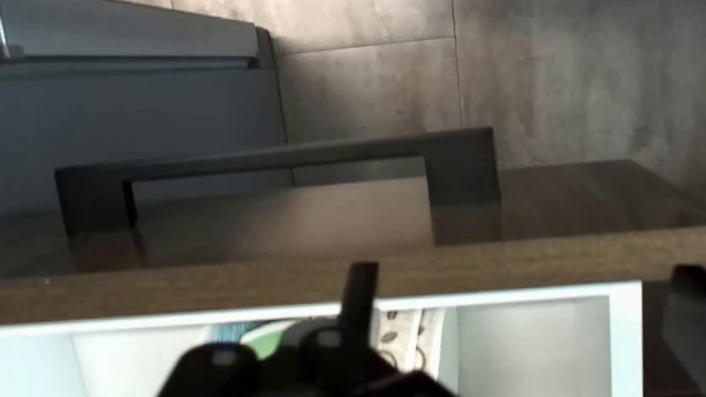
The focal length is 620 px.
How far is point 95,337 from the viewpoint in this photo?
0.378 metres

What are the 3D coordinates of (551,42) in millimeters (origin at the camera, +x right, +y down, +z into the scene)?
(316, -249, 967)

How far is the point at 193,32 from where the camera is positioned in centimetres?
74.8

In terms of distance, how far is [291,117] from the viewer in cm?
106.5

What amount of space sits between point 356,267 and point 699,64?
38.53 inches

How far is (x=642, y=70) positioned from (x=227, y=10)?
676mm

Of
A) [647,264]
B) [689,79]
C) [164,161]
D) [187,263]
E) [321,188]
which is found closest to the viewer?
[647,264]

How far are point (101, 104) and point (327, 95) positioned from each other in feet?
1.755

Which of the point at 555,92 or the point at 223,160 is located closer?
the point at 223,160

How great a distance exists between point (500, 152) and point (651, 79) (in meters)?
0.262

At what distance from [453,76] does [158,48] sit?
1.647 feet

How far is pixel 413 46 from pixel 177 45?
0.426 m

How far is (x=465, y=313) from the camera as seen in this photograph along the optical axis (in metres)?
0.341

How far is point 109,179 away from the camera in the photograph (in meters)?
0.317

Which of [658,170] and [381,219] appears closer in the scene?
[381,219]

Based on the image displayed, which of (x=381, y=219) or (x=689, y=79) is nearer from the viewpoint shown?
(x=381, y=219)

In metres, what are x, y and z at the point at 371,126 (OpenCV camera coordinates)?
(0.033, -0.120, 1.045)

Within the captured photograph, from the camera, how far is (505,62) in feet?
3.232

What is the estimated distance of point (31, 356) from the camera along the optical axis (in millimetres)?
344

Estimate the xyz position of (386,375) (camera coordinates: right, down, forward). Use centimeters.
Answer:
(0.6, 2.9, 10.0)

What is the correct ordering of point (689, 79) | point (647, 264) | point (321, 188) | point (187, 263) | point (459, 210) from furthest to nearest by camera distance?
point (689, 79), point (321, 188), point (459, 210), point (187, 263), point (647, 264)

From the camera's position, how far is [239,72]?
0.886 meters

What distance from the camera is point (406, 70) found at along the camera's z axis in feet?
3.329
